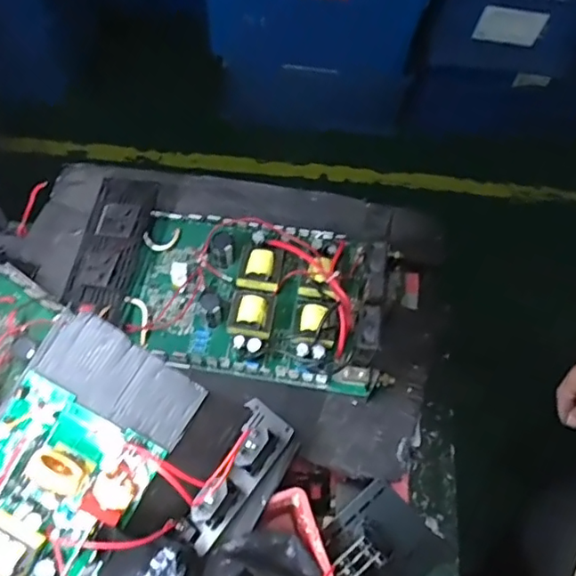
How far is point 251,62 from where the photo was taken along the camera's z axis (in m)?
1.91

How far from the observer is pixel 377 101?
1.86m

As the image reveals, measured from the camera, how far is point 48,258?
668mm

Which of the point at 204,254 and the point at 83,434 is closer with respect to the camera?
the point at 83,434

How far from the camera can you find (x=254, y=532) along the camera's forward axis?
501mm

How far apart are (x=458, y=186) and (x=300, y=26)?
68.7 centimetres

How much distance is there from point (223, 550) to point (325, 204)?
1.340 ft

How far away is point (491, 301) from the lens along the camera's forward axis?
1.31 metres

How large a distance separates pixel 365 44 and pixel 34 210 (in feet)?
4.19

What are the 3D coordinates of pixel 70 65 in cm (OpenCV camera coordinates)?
(-86.4, -88.4, 226.2)

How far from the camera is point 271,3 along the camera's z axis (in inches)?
64.60

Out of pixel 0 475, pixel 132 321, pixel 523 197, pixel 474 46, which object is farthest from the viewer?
pixel 523 197

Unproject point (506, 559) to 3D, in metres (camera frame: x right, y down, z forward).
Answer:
(0.248, 0.310, 0.648)

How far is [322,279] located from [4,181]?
5.348 feet

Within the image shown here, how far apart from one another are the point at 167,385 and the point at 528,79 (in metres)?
1.71

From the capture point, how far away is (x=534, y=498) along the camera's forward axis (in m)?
0.65

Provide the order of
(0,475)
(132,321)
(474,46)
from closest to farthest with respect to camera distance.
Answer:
(0,475) → (132,321) → (474,46)

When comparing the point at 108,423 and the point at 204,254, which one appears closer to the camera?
the point at 108,423

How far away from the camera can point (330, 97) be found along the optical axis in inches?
74.83

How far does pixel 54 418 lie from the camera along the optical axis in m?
0.45

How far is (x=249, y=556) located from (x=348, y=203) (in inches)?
16.32

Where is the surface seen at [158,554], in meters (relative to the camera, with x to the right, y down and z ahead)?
(-0.102, 0.209, 0.438)

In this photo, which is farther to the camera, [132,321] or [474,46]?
[474,46]
